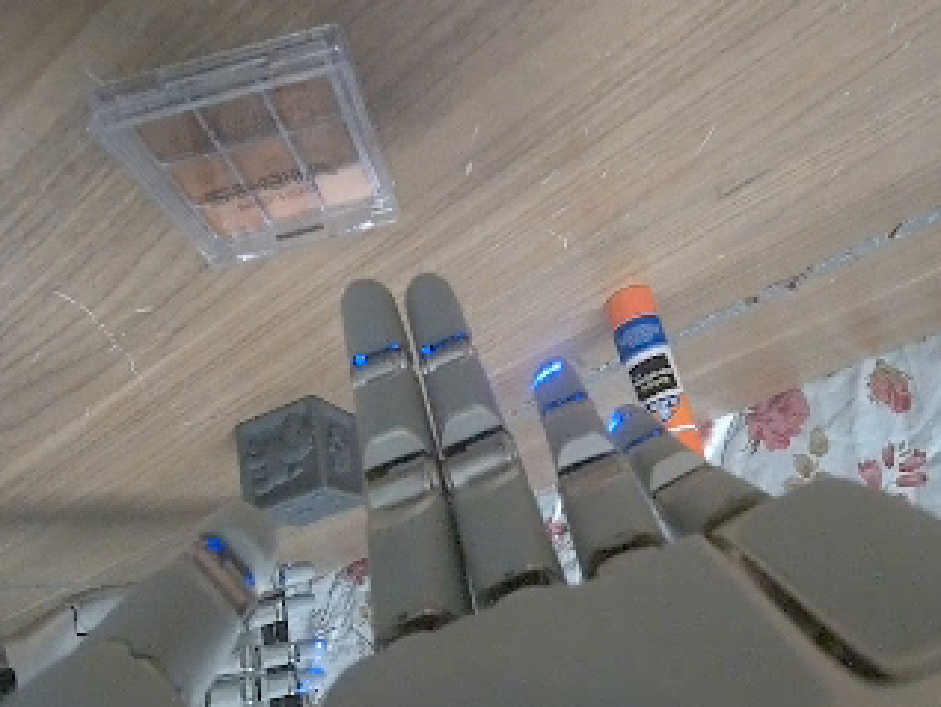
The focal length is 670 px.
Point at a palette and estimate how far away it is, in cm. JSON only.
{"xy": [235, 129], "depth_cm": 19.2}
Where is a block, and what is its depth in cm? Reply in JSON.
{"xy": [301, 479], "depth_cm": 38.0}
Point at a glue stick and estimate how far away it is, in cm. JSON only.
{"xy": [645, 352], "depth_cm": 35.2}
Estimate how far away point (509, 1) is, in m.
0.19
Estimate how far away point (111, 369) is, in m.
0.31
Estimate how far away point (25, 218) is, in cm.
21.3
